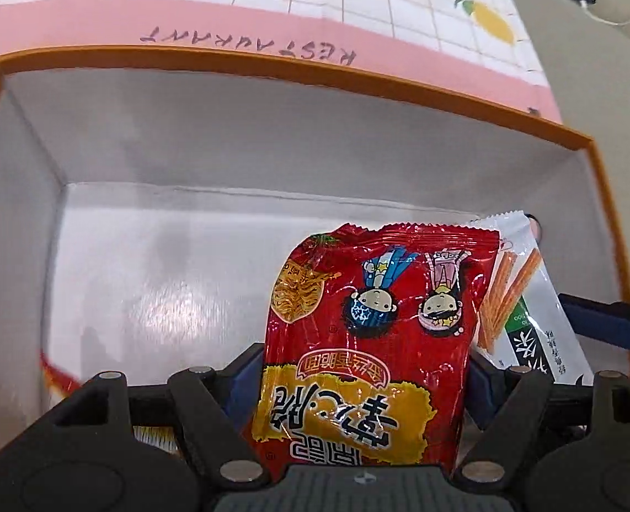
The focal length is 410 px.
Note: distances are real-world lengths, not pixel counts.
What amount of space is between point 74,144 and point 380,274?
16.2cm

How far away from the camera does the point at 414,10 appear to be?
1.116ft

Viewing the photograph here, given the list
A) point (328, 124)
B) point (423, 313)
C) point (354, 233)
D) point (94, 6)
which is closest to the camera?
point (423, 313)

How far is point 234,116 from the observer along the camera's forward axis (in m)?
0.169

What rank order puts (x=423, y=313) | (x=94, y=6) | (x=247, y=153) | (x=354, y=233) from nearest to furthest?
(x=423, y=313) → (x=354, y=233) → (x=247, y=153) → (x=94, y=6)

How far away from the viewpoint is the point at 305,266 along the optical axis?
14.9 cm

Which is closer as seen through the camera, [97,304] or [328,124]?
[328,124]

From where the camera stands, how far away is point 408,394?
0.117 meters

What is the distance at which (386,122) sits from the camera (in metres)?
0.176

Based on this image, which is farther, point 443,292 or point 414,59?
point 414,59

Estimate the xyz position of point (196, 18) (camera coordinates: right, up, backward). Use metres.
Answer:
(-0.098, 0.183, -0.274)

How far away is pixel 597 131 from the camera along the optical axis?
372mm

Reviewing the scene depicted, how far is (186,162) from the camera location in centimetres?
20.5

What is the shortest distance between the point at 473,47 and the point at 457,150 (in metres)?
0.228

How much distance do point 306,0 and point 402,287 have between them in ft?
0.953

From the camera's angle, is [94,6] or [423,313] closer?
[423,313]

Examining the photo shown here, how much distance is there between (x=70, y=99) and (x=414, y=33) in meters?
0.298

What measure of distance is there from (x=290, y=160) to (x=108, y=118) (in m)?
0.094

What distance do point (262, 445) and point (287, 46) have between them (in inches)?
10.70

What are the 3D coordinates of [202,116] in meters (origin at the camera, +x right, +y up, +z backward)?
(-0.050, 0.060, -0.167)

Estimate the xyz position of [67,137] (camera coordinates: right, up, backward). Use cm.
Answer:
(-12.4, 5.7, -17.1)

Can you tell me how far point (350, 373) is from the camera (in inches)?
4.90

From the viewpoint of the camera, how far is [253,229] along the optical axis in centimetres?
23.6
